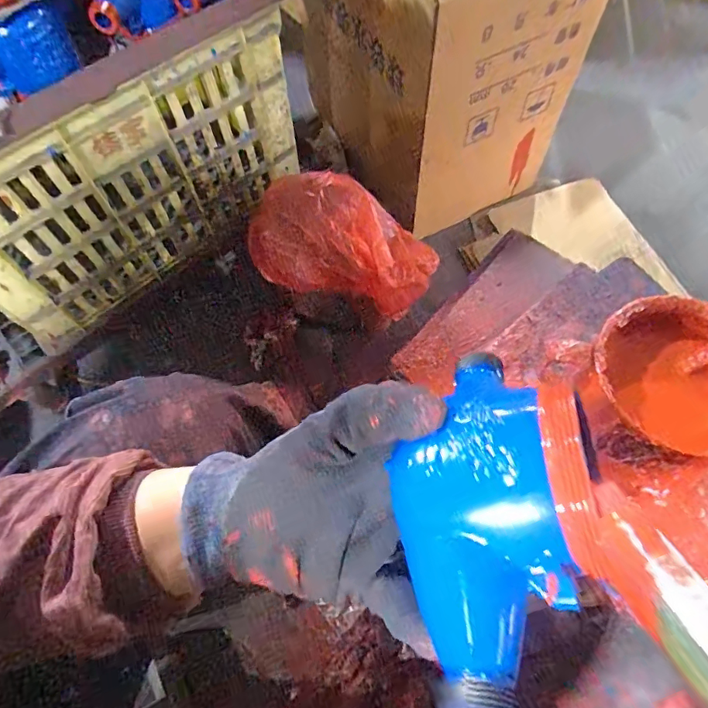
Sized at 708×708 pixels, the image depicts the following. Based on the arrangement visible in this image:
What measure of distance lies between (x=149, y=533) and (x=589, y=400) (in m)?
0.353

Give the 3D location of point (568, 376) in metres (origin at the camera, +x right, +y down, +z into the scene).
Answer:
(0.183, 0.019, 0.411)

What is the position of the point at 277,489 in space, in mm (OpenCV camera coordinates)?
(-33, 58, 207)

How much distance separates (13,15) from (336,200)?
35.3 cm

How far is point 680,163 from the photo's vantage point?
3.706 ft

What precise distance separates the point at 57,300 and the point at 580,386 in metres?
0.649

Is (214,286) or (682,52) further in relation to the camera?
(682,52)

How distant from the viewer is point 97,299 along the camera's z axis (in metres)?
0.707

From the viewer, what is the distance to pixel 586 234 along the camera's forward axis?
1.011 m

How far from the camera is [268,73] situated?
2.348 feet

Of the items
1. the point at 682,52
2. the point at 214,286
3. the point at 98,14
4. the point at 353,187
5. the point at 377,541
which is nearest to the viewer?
the point at 377,541

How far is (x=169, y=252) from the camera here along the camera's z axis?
756 millimetres

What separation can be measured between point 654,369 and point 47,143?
0.628m

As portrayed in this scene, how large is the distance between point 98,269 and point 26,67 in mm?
269

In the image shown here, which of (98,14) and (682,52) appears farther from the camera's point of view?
(682,52)

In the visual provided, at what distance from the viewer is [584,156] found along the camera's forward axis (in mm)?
1252

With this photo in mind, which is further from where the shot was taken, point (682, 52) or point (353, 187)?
point (682, 52)

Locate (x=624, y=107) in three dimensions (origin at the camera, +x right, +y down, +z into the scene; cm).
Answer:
(67.4, -61.4, 120.2)

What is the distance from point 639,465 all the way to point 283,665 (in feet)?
1.719

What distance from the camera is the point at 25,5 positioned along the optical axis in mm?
404

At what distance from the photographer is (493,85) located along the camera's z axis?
73.6 centimetres

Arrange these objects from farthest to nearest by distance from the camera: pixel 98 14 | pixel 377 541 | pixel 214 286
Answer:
pixel 214 286
pixel 98 14
pixel 377 541

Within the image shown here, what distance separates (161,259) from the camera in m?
0.753
